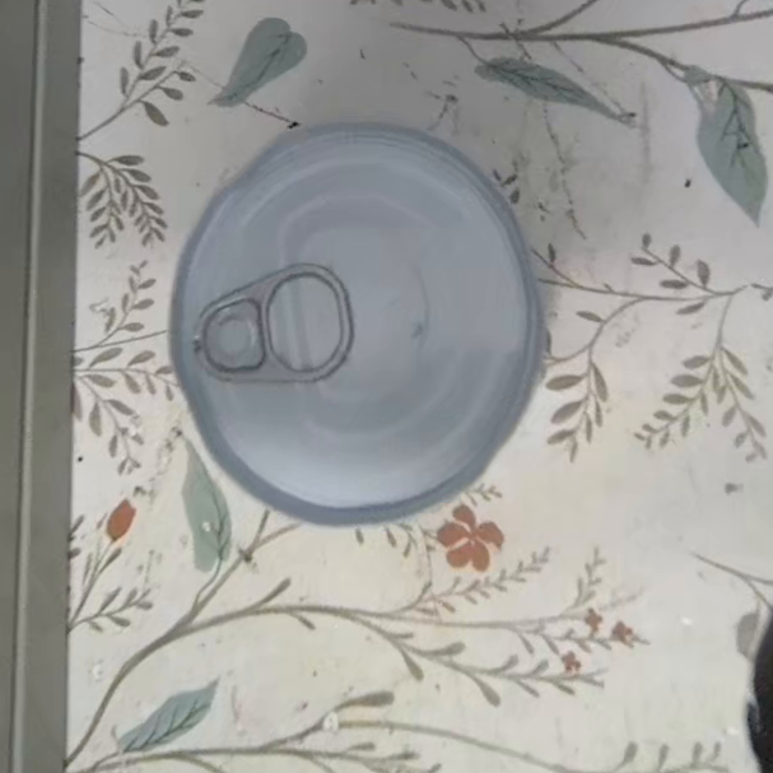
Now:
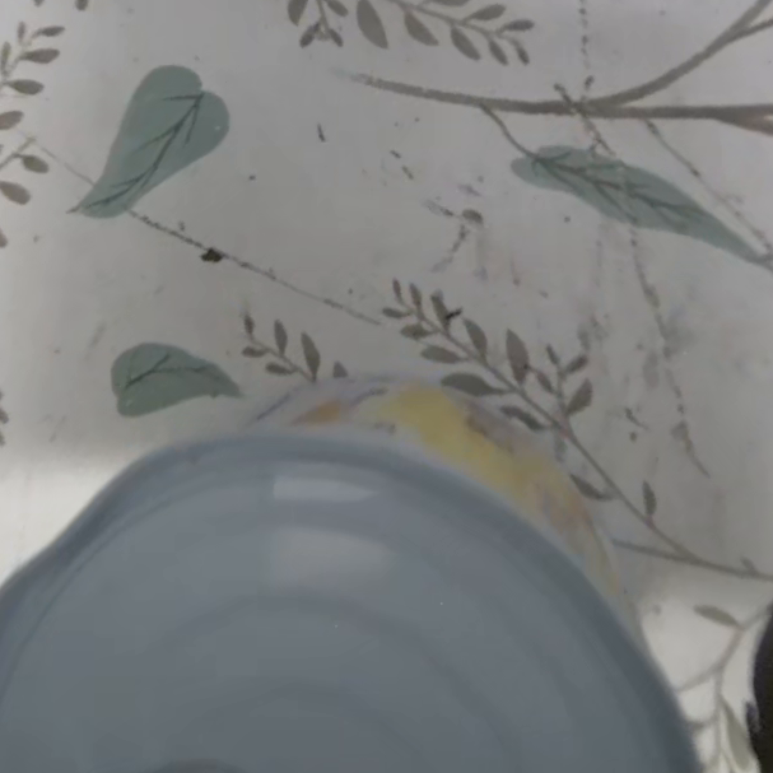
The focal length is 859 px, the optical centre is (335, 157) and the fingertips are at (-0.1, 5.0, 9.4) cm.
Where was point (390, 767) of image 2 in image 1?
[391, 256]
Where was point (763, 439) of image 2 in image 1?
[617, 216]
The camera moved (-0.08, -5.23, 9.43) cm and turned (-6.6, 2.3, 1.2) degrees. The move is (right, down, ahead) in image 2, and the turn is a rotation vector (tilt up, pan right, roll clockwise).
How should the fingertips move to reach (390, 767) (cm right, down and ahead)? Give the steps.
Match in image 1: (391, 256)
Lens distortion: small
Corrected for the turn = (391, 256) rotated by (6.6, -2.3, -1.2) degrees = (357, 156)
Parallax in y = 156 − 767 = -611 px
Pixels from centre = 156 − 157 = -1 px
Depth = (focal length × move down − pixels from centre × move ahead) ÷ parallax = (859 × (-5.23) − (-1) × 9.43) ÷ (-611) = (-4492.57 − (-9.43)) ÷ (-611) = -4483.14 ÷ (-611) = 7.3 cm
Right of the camera ≈ 0.5 cm
Down from the camera ≈ 4.9 cm
Offset = (right, down, depth) − fingertips = (0.5, 4.9, 7.3) − (-0.1, 5.0, 9.4) = (0.6, -0.1, -2.1) cm
Between the fingers? maybe
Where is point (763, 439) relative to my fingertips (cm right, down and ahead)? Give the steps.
Match in image 1: (617, 216)
Lens distortion: small
Corrected for the turn = (617, 216) rotated by (6.6, -2.3, -1.2) degrees = (579, 111)
Parallax in y = 111 − 439 = -328 px
Pixels from centre = 111 − 157 = -46 px
Depth = (focal length × move down − pixels from centre × move ahead) ÷ parallax = (859 × (-5.23) − (-46) × 9.43) ÷ (-328) = (-4492.57 − (-433.78)) ÷ (-328) = -4058.79 ÷ (-328) = 12.4 cm
Right of the camera ≈ 6.2 cm
Down from the camera ≈ 3.8 cm
Offset = (right, down, depth) − fingertips = (6.2, 3.8, 12.4) − (-0.1, 5.0, 9.4) = (6.3, -1.2, 3.0) cm
Between the fingers? no
